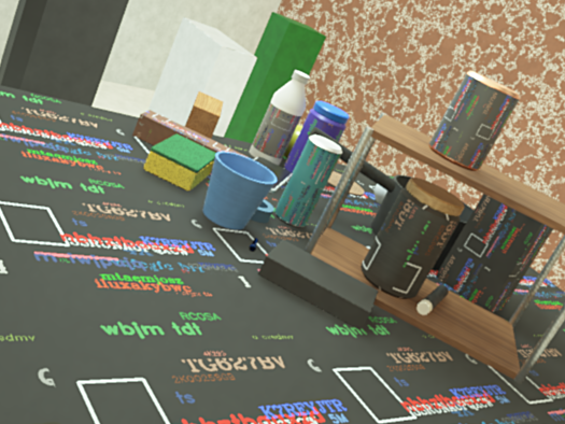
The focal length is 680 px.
further back: the cup located at 236,189 or the block located at 205,114 ... block
further back: pixel 467,210 or the box located at 493,254 ... pixel 467,210
further back: the can located at 308,181 or pixel 144,417 ... can located at 308,181
further back: pixel 363,181 or pixel 485,283 ... pixel 363,181
